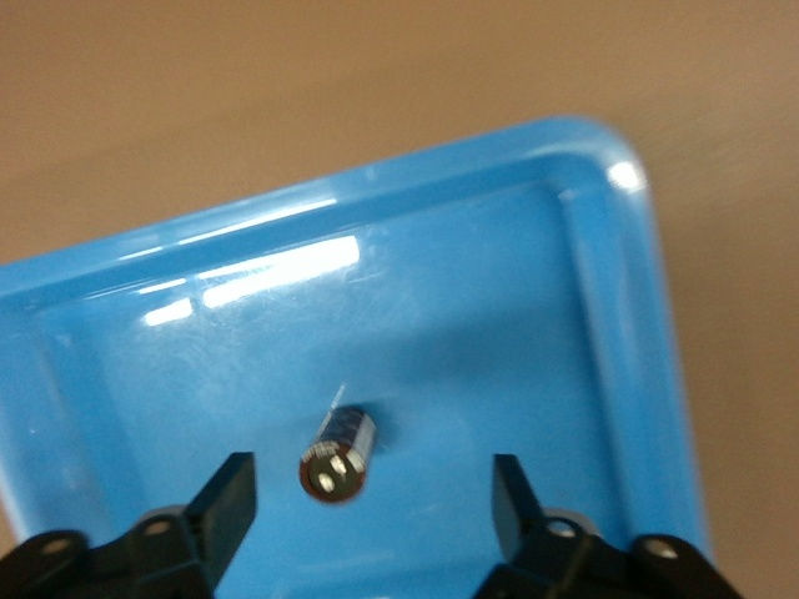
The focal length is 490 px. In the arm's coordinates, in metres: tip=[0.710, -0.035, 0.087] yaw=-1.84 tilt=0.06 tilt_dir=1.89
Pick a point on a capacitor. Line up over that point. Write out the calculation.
Capacitor: pixel (337, 452)
Spot straight below the gripper: (391, 403)
Gap right in the picture ≈ -0.020 m
Gap up in the picture ≈ -0.006 m
Picture right, in the arm's axes = (cos(yaw), sin(yaw)) = (cos(-1.84), sin(-1.84)) = (-0.266, -0.964)
Picture up, in the arm's axes = (-sin(yaw), cos(yaw)) = (0.964, -0.266)
Move = gap right · picture right + gap up · picture up = -0.020 · (-0.266, -0.964) + (-0.006) · (0.964, -0.266) = (0.000, 0.021) m
Goal = tip + move = (0.710, -0.035) + (0.000, 0.021) = (0.710, -0.014) m
Length of the move = √(0.000² + 0.021²) = 0.021 m
Already lined up (within 0.02 m)? 0.021 ≥ 0.02, so no
